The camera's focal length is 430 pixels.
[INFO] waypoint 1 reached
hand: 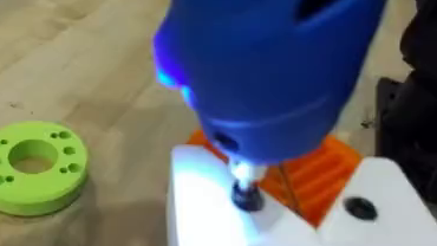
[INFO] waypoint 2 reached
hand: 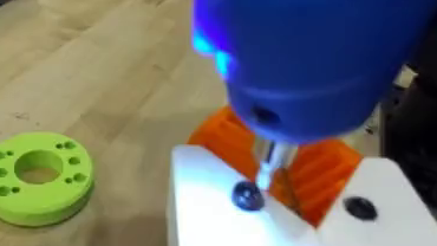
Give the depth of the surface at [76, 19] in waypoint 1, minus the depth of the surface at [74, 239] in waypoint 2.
22.8 cm
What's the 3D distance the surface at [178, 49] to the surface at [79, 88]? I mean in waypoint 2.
16.3 cm
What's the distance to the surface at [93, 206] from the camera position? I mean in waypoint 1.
33.5 cm
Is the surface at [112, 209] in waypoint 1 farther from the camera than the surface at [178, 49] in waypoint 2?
no
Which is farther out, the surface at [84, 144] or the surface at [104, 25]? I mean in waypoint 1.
the surface at [104, 25]
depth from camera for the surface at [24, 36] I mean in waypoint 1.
48.5 cm
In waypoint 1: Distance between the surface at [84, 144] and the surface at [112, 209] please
7.5 cm
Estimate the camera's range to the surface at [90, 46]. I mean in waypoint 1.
50.5 cm
